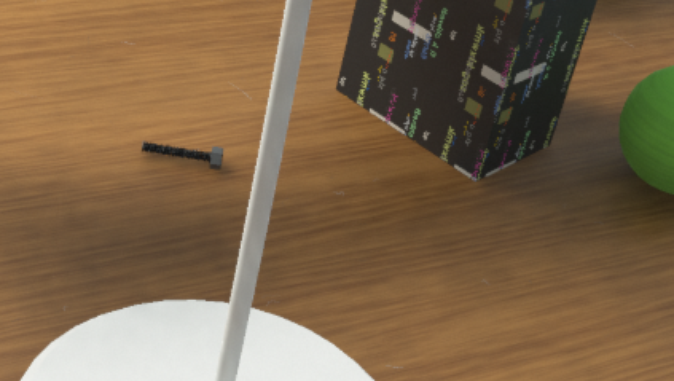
Query: The spot at <43, 78>: more than 400 millimetres from the lens or not?
Result: yes
Query: How far from the bolt near <187, 153> is the spot at <128, 137>?
Result: 33 millimetres
Query: which of the spot at <93, 361> and the spot at <128, 137> does the camera see from farther away
Result: the spot at <128, 137>
Query: Work out how far the bolt near <187, 153> is from the camera's viewpoint.
Result: 718 millimetres
Query: How far into the scene is the spot at <464, 161>, counting from the camera?
Result: 759 millimetres
Query: Checking: how far is the spot at <268, 377> from my camera right now?
Result: 582 millimetres
